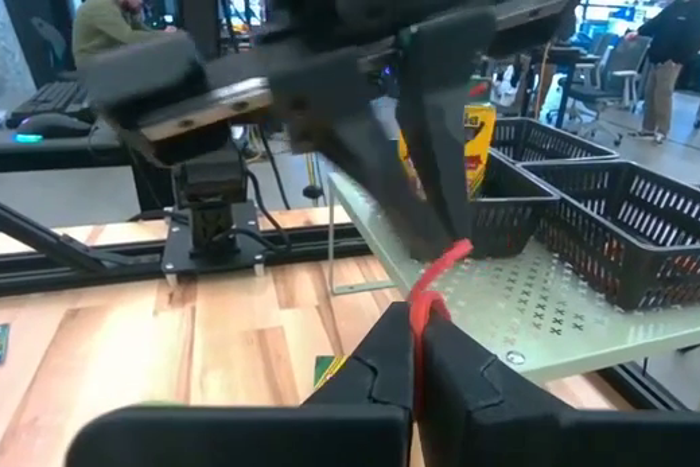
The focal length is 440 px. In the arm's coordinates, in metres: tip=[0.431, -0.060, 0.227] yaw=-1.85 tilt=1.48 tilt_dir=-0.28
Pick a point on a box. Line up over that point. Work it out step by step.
Box: at (481, 115)
Going straight down, the gripper lands: below the image
Gap right in the image ≈ 0.073 m
Gap up in the image ≈ 0.263 m
Image right, in the arm's axes = (cos(yaw), sin(yaw)) = (cos(-1.85), sin(-1.85)) = (-0.276, -0.961)
Image up, in the arm's axes = (-sin(yaw), cos(yaw)) = (0.961, -0.276)
Move = gap right × image right + gap up × image up = 0.073 × (-0.276, -0.961) + 0.263 × (0.961, -0.276) = (0.233, -0.143) m
Goal = tip + move = (0.431, -0.060) + (0.233, -0.143) = (0.664, -0.203) m
Distance to move = √(0.233² + (-0.143)²) = 0.273 m
Lined up already (within 0.02 m)? 0.273 ≥ 0.02, so no
